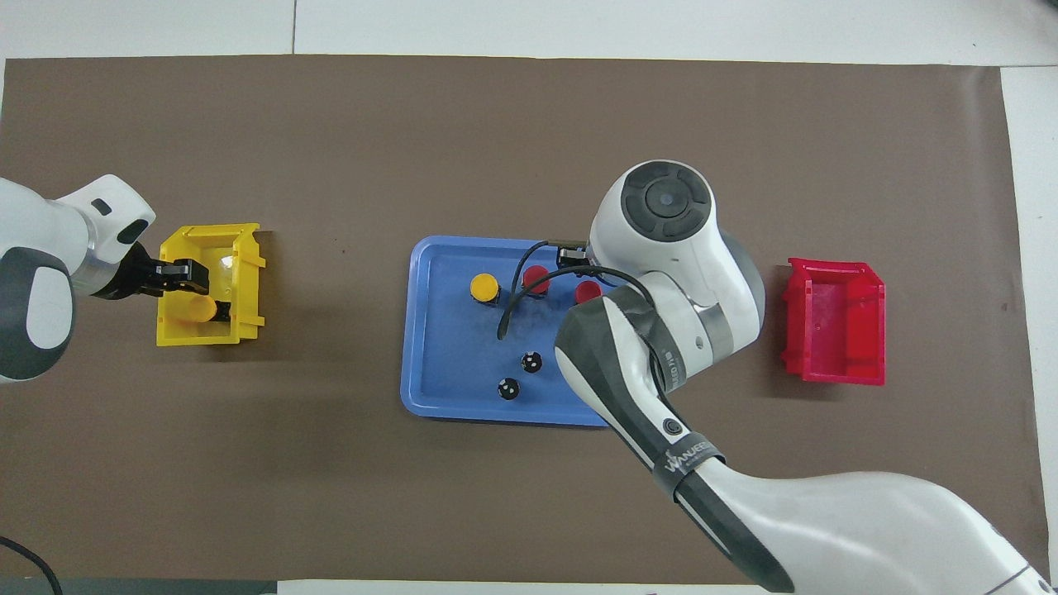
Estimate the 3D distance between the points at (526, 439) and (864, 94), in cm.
74.6
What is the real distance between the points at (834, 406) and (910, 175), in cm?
37.7
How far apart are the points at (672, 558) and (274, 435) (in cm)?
60.2
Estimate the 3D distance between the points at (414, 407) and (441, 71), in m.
0.519
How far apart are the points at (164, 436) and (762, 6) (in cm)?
113.6
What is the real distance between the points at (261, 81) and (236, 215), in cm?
21.4
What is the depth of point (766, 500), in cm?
37.5
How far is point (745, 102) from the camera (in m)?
0.889
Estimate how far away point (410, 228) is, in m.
0.876
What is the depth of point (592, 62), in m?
0.896
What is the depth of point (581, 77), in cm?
89.1
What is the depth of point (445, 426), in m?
0.837
